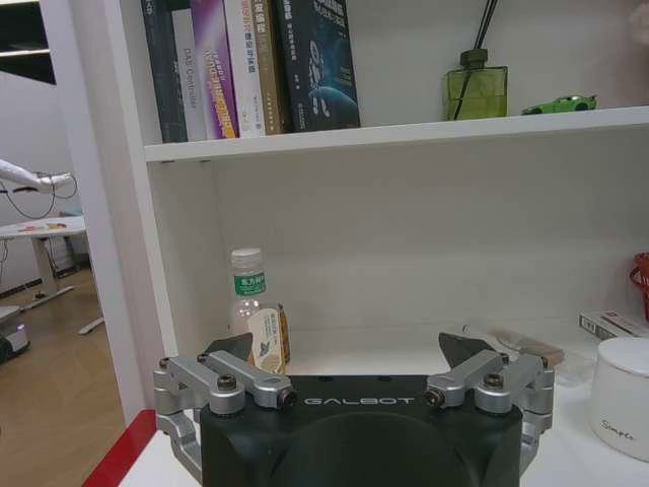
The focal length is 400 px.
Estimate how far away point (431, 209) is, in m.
0.699
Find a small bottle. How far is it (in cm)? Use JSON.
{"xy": [474, 88], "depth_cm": 61.6}
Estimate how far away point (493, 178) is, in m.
0.680
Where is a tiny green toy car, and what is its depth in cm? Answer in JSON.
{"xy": [566, 103], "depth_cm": 45.3}
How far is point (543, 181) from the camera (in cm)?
67.7
